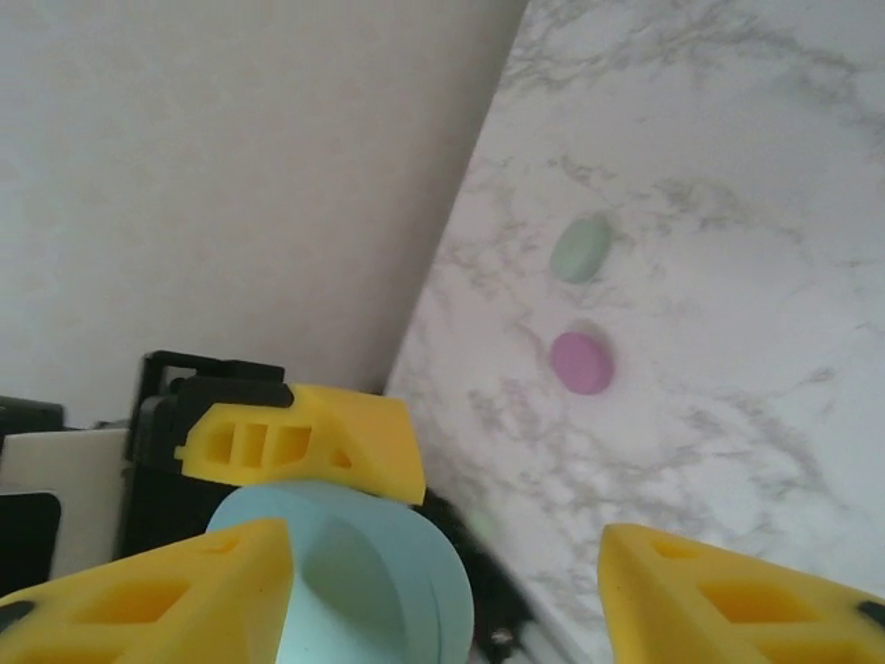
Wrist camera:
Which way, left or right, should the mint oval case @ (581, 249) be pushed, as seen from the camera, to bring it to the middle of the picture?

left

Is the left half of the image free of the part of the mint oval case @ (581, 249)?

yes

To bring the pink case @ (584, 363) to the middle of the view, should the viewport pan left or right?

right

